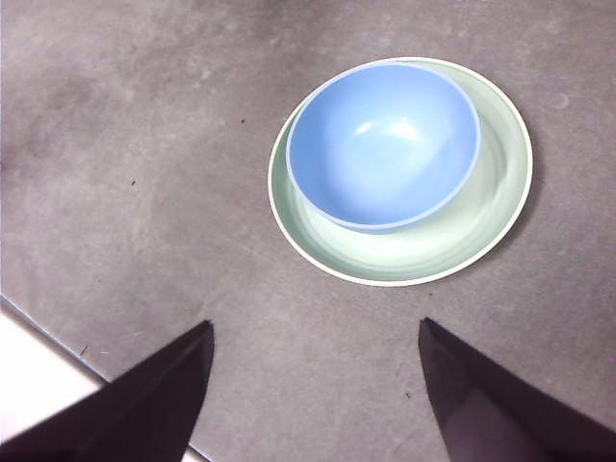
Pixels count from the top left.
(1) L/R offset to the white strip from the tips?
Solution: 24.2 centimeters left
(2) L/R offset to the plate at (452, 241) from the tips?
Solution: 10.1 centimeters right
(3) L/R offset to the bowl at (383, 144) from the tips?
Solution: 5.8 centimeters right
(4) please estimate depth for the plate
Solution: around 32.3 centimeters
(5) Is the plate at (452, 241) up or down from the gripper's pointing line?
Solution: down
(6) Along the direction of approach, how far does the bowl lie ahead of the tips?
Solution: around 26.8 centimeters
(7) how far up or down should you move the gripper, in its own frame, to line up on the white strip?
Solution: 17.6 centimeters down
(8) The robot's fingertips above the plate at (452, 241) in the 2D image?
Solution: no
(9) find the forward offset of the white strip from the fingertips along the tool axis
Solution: around 19.4 centimeters
